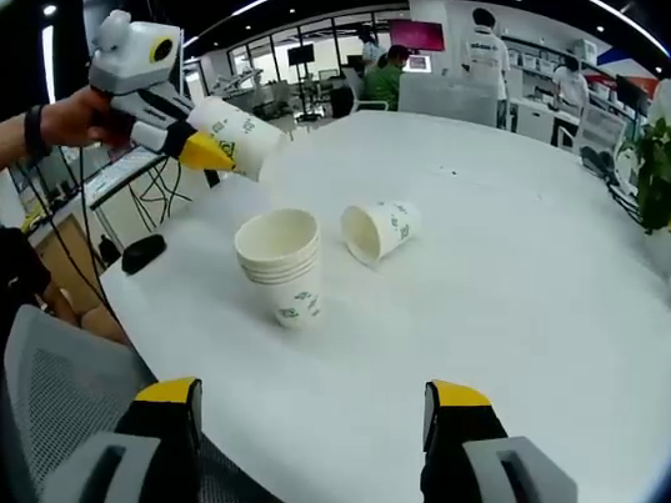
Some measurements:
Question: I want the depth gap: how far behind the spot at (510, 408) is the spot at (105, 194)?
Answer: 17.2 centimetres.

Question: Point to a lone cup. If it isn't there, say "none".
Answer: (380, 227)

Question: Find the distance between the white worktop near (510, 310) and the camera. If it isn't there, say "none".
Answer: 24.9 centimetres.

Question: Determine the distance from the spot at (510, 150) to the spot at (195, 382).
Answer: 88.9 centimetres.

